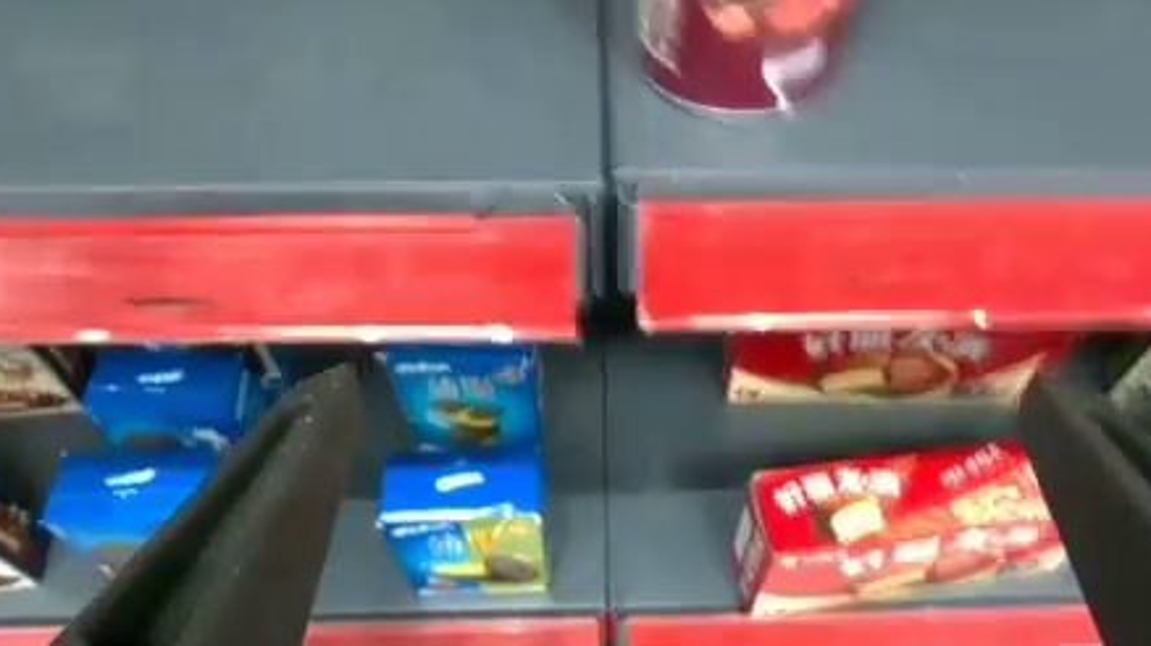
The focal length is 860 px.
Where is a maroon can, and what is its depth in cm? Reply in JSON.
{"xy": [739, 9], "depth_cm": 28.8}
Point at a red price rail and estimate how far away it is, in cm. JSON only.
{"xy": [1120, 137], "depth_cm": 31.8}
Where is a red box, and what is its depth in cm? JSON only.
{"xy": [897, 526], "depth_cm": 55.2}
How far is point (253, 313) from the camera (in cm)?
29.5
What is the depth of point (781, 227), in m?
0.305
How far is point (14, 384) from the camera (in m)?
0.617
